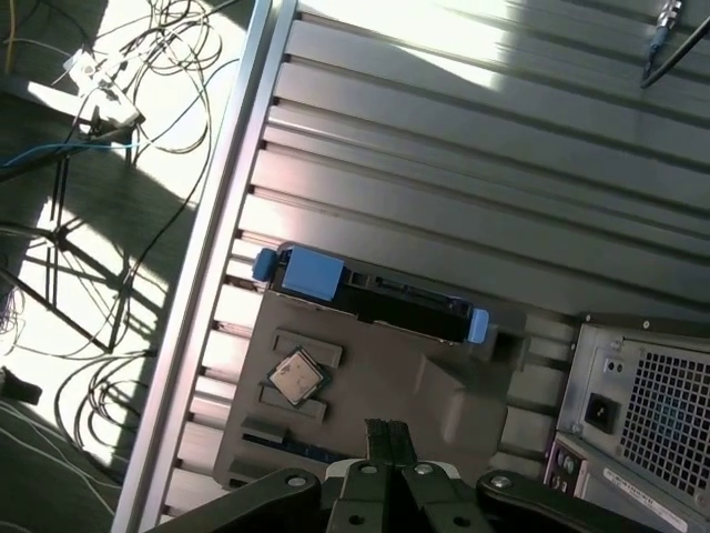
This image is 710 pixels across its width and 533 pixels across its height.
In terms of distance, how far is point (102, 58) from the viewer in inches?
47.79

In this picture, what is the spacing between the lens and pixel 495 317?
37.3 cm

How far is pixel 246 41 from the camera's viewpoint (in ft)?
1.248

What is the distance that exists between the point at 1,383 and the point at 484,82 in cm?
141.1

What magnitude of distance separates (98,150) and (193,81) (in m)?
0.328

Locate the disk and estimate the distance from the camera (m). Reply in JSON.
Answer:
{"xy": [394, 303], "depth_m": 0.218}

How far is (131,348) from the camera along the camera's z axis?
120.2 cm

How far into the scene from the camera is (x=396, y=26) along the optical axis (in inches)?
15.12

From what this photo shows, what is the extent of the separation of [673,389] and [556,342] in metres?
0.109

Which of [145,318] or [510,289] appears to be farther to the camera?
[145,318]

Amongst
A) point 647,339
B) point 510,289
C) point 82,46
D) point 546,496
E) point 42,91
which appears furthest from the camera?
point 82,46

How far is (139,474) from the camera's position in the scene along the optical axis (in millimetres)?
363

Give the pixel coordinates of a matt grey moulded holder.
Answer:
[433,405]

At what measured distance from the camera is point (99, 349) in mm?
1200

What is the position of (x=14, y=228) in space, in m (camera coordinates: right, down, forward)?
(-0.831, -0.108, 1.059)

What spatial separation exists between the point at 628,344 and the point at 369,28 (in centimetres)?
33.5

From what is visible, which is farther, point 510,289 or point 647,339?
point 510,289

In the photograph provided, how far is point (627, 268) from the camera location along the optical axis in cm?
37.9

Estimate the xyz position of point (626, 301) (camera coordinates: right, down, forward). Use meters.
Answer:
(0.236, 0.025, 0.379)

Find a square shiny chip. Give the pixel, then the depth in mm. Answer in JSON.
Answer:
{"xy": [297, 379], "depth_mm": 350}
